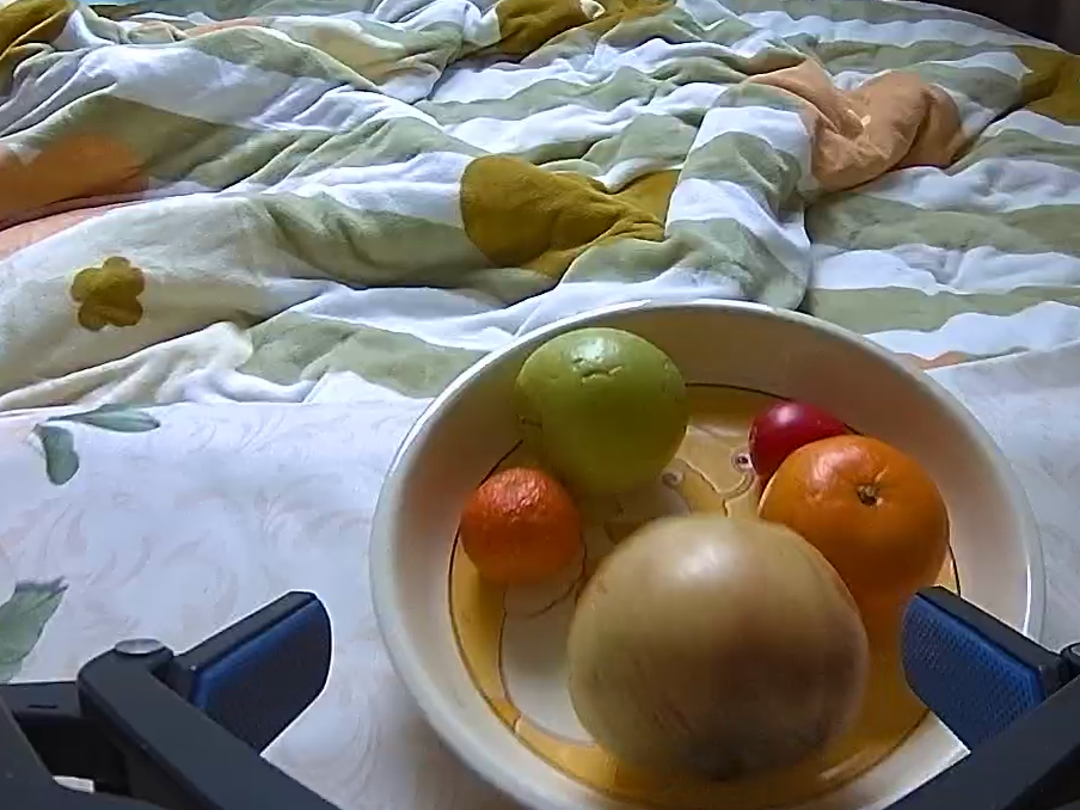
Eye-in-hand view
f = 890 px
Question: Would the floral cloth @ 161,519 sit on the right once the photo is rotated through 180 degrees?
Answer: yes

Question: Moving the floral cloth @ 161,519 the greatest distance sideways to touch a side border, which border, right or left, would it touch?
Answer: right

